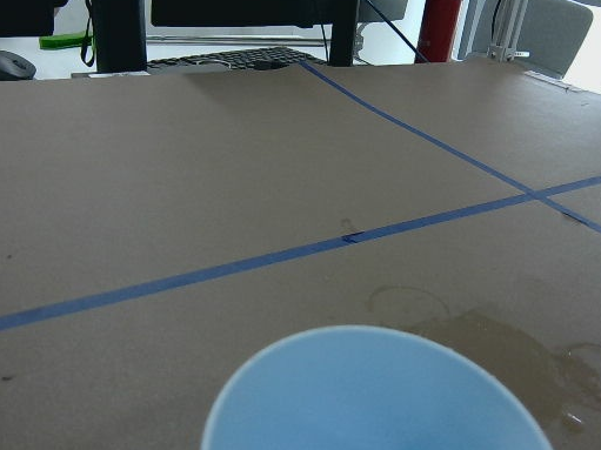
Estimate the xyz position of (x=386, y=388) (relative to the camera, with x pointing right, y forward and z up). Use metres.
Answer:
(0.024, 0.150, -0.045)

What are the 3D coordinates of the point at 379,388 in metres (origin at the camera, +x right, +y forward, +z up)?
(0.022, 0.150, -0.045)

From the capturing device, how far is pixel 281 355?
140 millimetres

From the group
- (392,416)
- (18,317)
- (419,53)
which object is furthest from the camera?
(419,53)

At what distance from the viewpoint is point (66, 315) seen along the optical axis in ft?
0.890

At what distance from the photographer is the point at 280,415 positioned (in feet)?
0.473

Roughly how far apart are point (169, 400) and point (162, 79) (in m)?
0.483

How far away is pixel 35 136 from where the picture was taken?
1.496ft

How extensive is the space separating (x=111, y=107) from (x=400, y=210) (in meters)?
0.311

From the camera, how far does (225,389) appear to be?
12.7 centimetres

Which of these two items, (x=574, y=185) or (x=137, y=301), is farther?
(x=574, y=185)

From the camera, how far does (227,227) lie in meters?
0.357

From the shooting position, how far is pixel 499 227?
1.285 feet

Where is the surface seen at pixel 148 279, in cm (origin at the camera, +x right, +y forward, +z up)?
(-8.3, 30.2, -3.0)

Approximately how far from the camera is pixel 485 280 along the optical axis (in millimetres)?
329

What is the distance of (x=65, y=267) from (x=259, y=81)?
41.7cm

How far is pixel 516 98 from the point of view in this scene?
0.712 m

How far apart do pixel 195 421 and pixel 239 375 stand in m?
0.107

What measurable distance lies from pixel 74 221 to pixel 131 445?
0.585 feet

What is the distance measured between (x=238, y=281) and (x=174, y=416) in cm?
9.6

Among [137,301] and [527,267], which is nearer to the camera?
[137,301]

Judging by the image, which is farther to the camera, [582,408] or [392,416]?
[582,408]

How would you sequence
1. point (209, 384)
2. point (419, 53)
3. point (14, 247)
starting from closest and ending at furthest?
1. point (209, 384)
2. point (14, 247)
3. point (419, 53)
